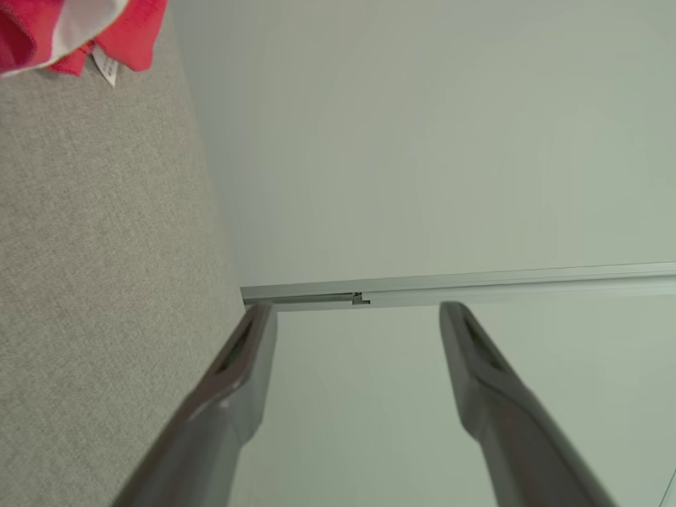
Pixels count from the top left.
**Question:** How far into the scene is the spot at pixel (166,252), counting from the camera? In cm, please. Just the number.
**Answer:** 28.3

**Question:** So is the spot at pixel (179,212) further from the camera than 60 centimetres, would you say? (yes/no)
**Answer:** no

**Question:** Compared to the spot at pixel (143,135), how much farther from the lens is the spot at pixel (599,79)? In cm, please. Just the number.
**Answer:** 27.9

**Question:** For the log: distance between the spot at pixel (179,212) and the spot at pixel (581,173)? In cm, please. Just the number.
**Answer:** 56.3

